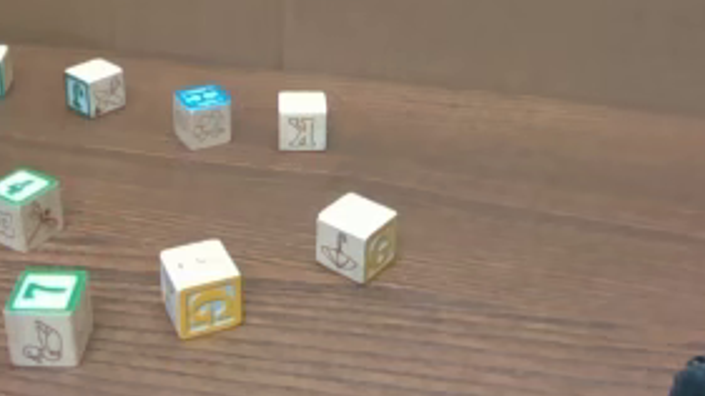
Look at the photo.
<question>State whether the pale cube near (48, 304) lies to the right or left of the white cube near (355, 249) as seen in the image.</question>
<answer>left</answer>
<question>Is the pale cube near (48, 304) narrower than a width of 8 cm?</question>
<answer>yes</answer>
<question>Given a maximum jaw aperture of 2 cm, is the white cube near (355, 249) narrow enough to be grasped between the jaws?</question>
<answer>no</answer>
